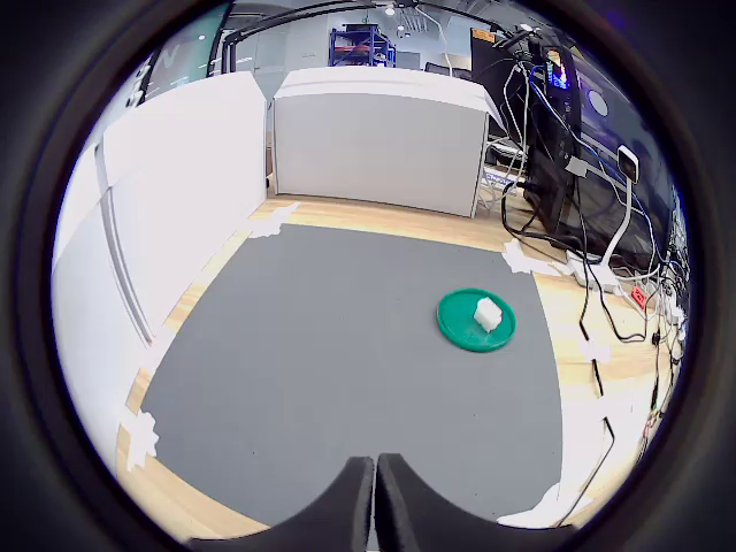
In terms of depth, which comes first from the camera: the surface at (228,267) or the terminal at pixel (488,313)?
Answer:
the terminal at pixel (488,313)
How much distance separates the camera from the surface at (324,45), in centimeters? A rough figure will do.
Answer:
I'd estimate 302 centimeters.
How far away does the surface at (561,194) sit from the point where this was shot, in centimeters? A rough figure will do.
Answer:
The surface at (561,194) sits about 40 centimeters away.
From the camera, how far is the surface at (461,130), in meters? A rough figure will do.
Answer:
It's about 0.40 meters away.
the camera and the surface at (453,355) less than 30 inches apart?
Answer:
yes
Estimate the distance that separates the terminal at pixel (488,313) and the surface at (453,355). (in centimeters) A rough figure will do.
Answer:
It comes to 6 centimeters.
